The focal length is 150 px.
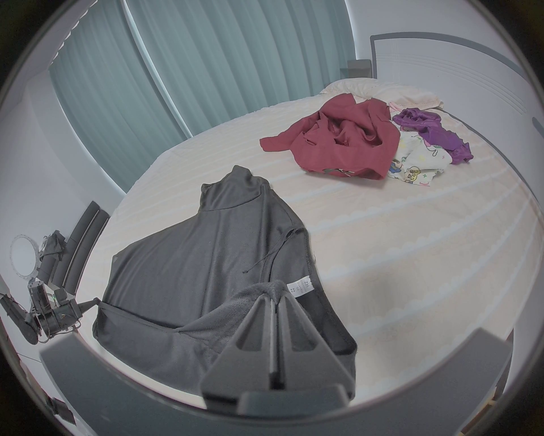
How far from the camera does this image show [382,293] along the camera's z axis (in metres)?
0.144

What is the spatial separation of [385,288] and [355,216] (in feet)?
0.384

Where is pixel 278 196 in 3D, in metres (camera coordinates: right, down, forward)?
(0.015, -0.045, 0.298)

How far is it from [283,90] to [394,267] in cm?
156.1

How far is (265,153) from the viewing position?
43.2cm

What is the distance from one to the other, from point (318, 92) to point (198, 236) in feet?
5.459

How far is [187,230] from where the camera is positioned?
1.013 feet

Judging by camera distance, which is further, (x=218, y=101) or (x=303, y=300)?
(x=218, y=101)

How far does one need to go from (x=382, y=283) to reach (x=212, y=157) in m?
0.647

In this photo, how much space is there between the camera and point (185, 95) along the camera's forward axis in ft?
3.313

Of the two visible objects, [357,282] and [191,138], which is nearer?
[357,282]

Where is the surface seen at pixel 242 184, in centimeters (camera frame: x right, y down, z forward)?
(-6.9, -8.0, 33.5)

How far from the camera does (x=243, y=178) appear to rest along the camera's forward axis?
339 millimetres

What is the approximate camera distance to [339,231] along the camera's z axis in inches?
8.45

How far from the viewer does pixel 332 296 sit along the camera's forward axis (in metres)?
0.163

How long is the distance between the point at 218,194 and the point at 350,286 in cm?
33.7

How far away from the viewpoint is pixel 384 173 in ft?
0.648

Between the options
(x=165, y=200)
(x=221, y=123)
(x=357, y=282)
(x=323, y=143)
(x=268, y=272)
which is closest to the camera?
(x=357, y=282)

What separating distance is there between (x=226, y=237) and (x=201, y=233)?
0.241 feet

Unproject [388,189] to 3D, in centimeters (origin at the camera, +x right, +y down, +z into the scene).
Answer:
(21.9, -5.4, 23.0)

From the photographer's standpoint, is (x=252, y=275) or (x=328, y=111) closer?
(x=252, y=275)

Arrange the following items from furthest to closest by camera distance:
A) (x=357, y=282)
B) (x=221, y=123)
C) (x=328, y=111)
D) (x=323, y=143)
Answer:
(x=221, y=123) > (x=328, y=111) > (x=323, y=143) > (x=357, y=282)

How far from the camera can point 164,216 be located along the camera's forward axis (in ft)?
1.290
